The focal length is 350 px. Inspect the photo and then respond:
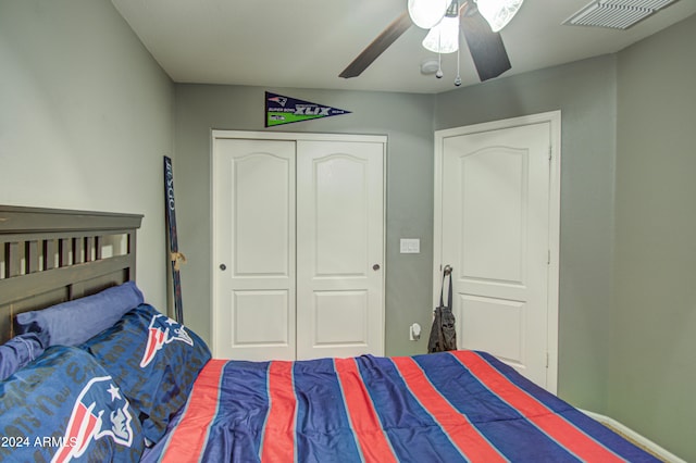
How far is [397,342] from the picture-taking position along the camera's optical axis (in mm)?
3090

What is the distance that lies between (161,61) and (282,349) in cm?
240

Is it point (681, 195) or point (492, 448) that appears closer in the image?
point (492, 448)

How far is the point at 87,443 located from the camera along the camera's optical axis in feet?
2.69

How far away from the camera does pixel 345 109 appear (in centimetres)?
300

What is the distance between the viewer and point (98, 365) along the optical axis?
3.35 ft

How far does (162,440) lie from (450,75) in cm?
282

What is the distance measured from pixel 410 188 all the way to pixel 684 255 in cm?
182

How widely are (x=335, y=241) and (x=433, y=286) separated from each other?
3.14ft

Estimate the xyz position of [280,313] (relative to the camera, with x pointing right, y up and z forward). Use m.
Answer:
(-0.58, -0.70, 2.99)

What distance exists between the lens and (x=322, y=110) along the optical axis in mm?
2979

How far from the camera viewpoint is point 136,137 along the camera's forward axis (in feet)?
6.97

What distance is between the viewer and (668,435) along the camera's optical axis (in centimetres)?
200

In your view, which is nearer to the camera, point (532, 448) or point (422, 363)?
point (532, 448)

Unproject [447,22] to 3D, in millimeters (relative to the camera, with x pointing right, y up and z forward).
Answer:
(416, 875, 1455)

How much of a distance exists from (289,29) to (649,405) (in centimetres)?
314

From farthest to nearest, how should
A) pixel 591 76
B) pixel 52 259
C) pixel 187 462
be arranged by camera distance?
pixel 591 76 → pixel 52 259 → pixel 187 462

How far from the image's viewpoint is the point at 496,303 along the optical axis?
9.24ft

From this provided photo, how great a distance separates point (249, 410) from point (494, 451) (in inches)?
33.5

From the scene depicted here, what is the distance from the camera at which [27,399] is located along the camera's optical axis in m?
0.76

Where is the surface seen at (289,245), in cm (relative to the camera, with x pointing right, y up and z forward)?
(-50, -12, 299)

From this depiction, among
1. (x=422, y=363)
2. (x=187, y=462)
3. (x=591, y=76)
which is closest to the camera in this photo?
(x=187, y=462)

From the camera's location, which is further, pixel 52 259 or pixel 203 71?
pixel 203 71
